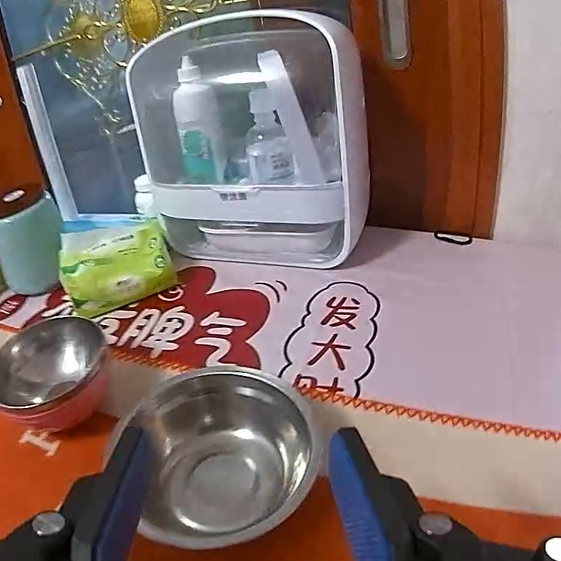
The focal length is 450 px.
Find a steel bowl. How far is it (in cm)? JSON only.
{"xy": [236, 438], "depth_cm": 34.7}
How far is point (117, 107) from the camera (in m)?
0.67
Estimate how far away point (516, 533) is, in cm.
24.5
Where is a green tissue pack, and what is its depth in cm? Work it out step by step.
Position in the image: (114, 261)
Edges: (60, 277), (164, 241)
Apparent size = √((164 − 60)² + (277 − 241)²) = 110 px
Real size ≈ 13.2 cm
Distance = focal length × real size ÷ apparent size = 450 × 13.2 ÷ 110 = 54.0 cm
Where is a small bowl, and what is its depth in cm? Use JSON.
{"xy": [46, 377], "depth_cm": 39.9}
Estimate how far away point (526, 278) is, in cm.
45.5
